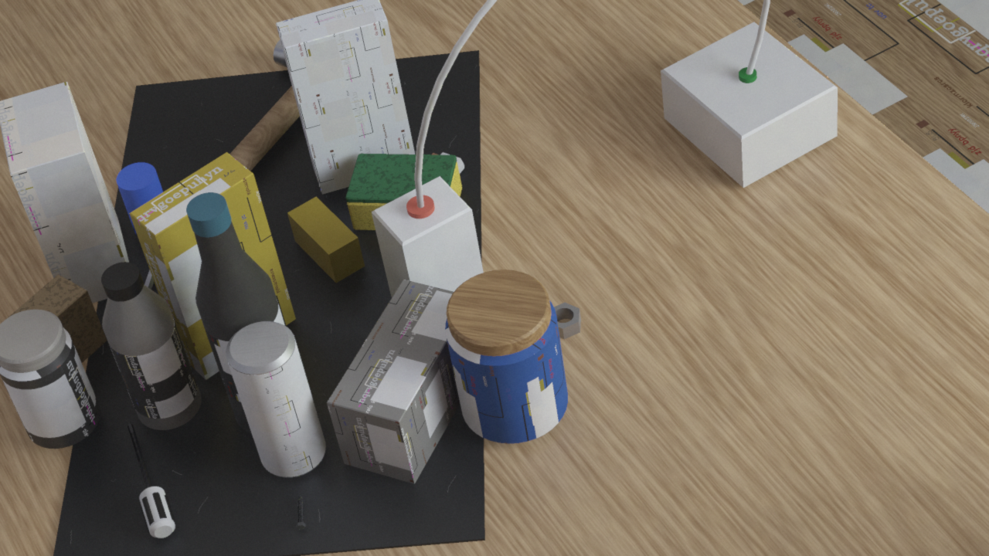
Estimate the distance that separates the box @ (345, 87) and the jar @ (46, 380).
0.37 meters

what is distance of the nut @ (570, 314) to the camera
1.61 meters

Is the gap between the camera and point (507, 283) smaller than 0.9 meters? Answer yes or no.
no

From the camera's point of view, which is nearer: the box @ (345, 87) or point (265, 388)?
point (265, 388)

Estimate the distance from the camera to the can @ (276, 398).
1.46 meters

At what distance from the camera does the jar @ (46, 380) appear?
1.52 meters

Distance, the nut @ (570, 314) to the can @ (276, 398)?
0.28 meters

what is distance of point (172, 396) to the camera
1.56 meters

